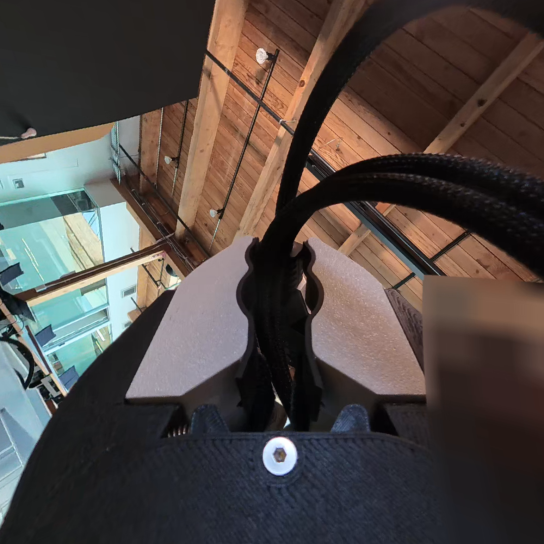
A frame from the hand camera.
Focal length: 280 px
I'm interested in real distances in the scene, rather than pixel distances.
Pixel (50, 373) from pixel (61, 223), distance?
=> Pixel (50, 373) and pixel (61, 223) sit about 2.700 m from each other.
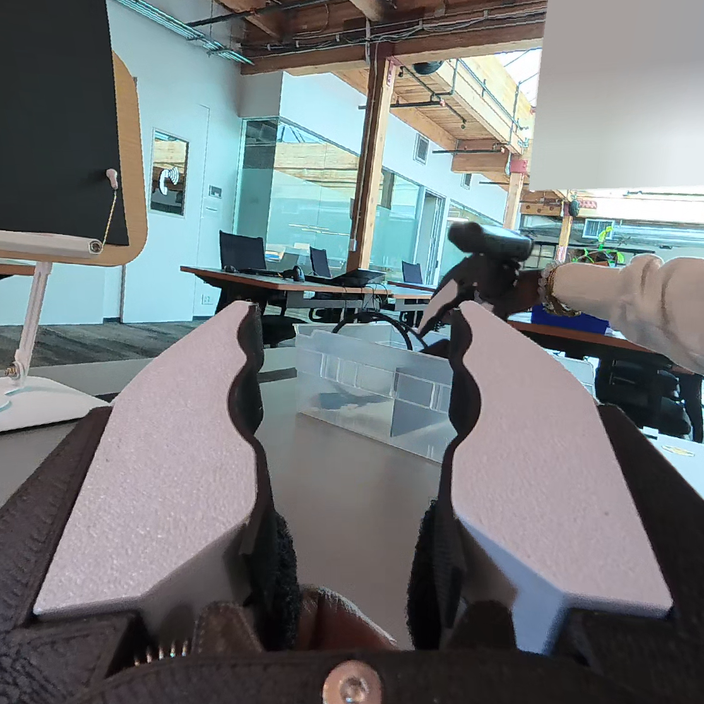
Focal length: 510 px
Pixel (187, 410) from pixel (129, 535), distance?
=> Pixel (187, 410) and pixel (129, 535) sit about 0.025 m from each other.
